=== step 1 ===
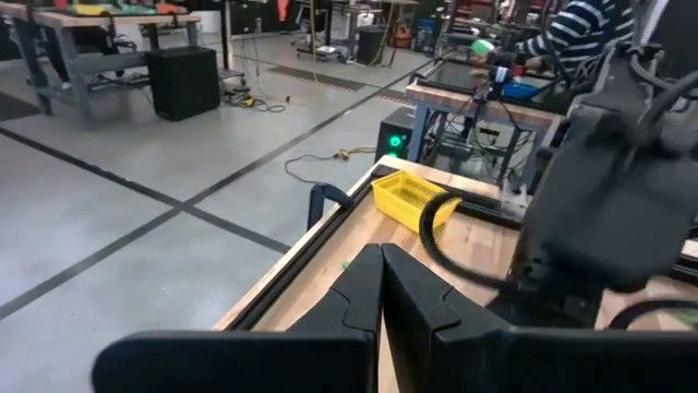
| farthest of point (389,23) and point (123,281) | Point (389,23). |
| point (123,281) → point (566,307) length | 1.87 metres. |
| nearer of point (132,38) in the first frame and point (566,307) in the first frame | Point (566,307) in the first frame. |
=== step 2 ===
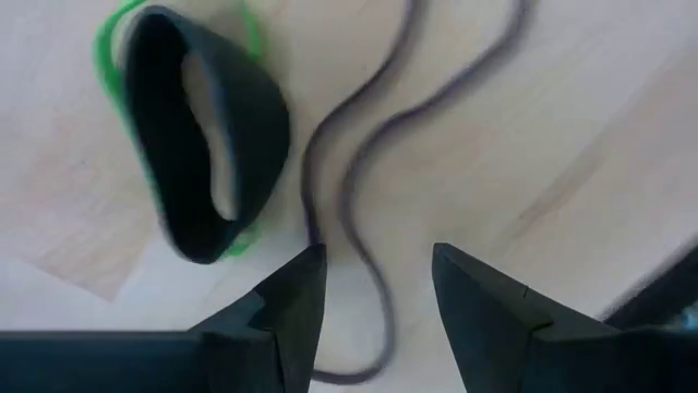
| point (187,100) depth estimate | 0.09 metres. |
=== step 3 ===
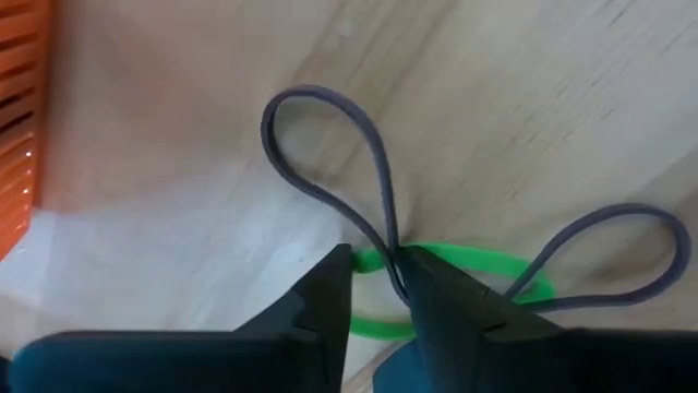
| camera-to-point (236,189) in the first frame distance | 2.44 metres. |
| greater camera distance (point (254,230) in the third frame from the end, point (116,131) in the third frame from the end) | Point (116,131) in the third frame from the end. |
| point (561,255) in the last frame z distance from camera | 0.10 metres. |
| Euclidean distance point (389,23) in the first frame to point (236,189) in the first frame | 4.61 metres. |
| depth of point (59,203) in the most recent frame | 0.11 metres. |
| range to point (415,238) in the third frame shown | 0.10 metres. |
